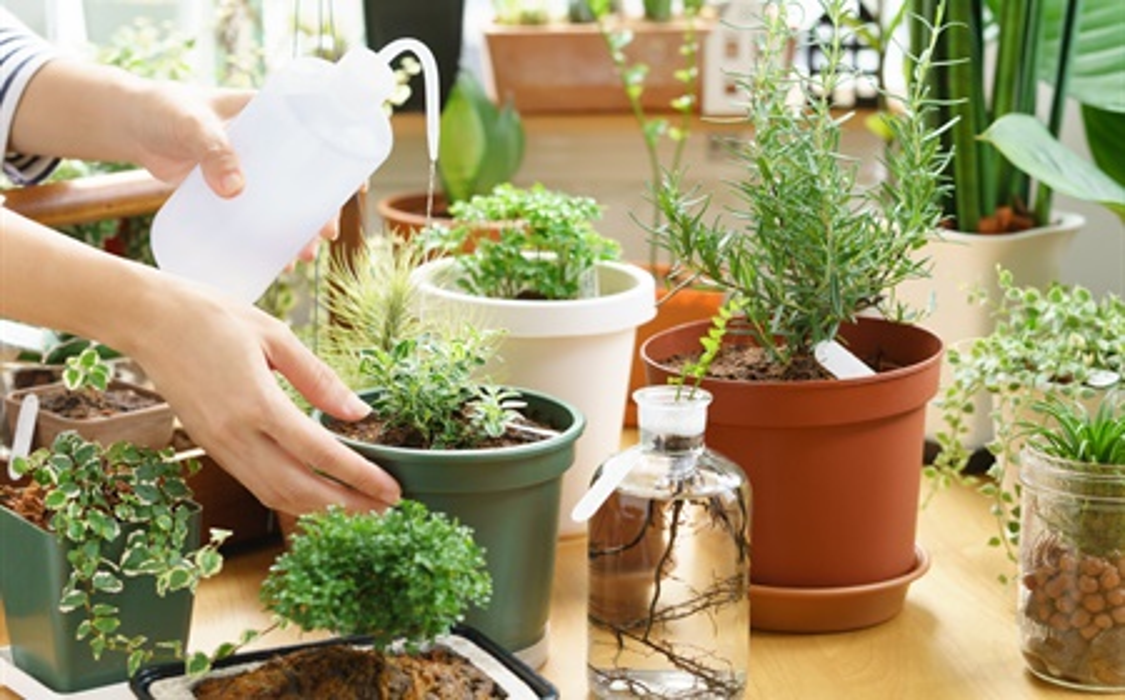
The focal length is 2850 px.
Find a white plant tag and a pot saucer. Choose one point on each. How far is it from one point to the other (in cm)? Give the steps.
White plant tag: pixel (23, 431), depth ≈ 169.1 cm
Pot saucer: pixel (833, 603), depth ≈ 171.8 cm
Gap in the image plane ≈ 49.4 cm
Depth gap = 171.8 - 169.1 = 2.7 cm
Distance = √(gap in the image plane² + depth gap²) = √(49.4² + 2.7²) = 49.5 cm
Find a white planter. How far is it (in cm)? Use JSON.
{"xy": [563, 353], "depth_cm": 182.9}
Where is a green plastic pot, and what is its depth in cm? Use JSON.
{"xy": [501, 516], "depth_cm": 161.6}
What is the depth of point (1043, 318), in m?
1.833
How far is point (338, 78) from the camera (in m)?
1.609
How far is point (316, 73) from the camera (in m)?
1.620
